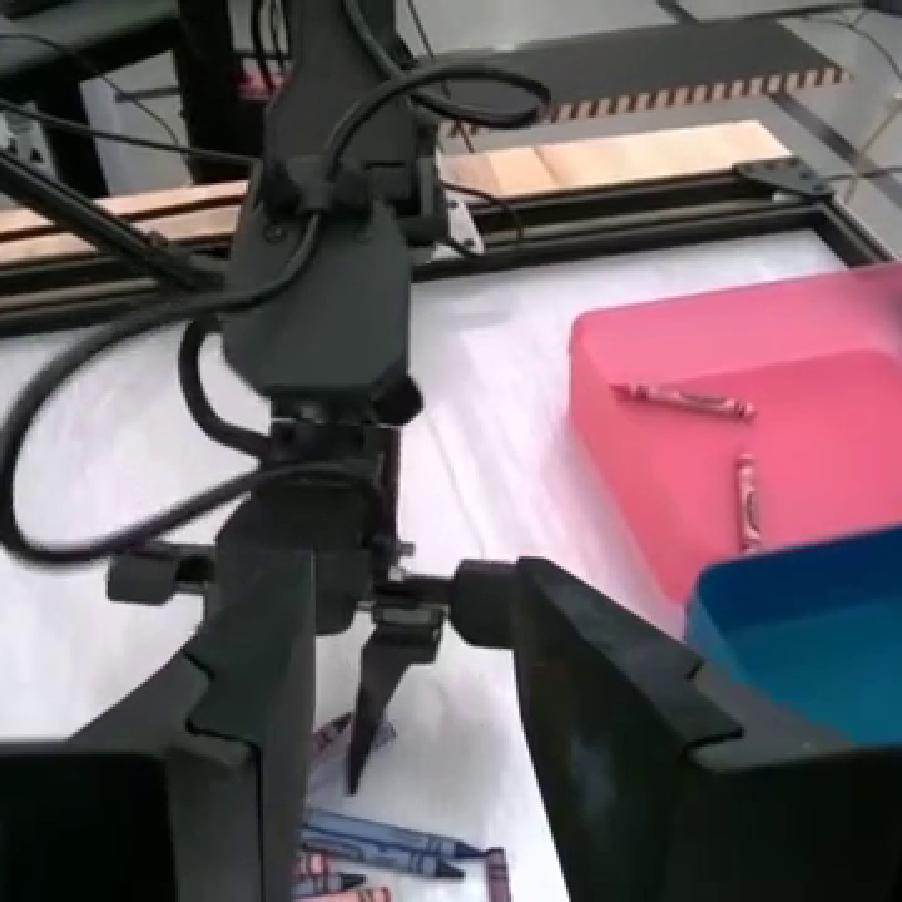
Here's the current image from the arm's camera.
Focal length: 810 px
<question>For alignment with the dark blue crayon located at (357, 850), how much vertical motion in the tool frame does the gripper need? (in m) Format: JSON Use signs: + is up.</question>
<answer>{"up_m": -0.23}</answer>
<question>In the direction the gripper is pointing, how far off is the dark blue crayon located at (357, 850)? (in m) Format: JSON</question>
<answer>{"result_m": 0.17}</answer>
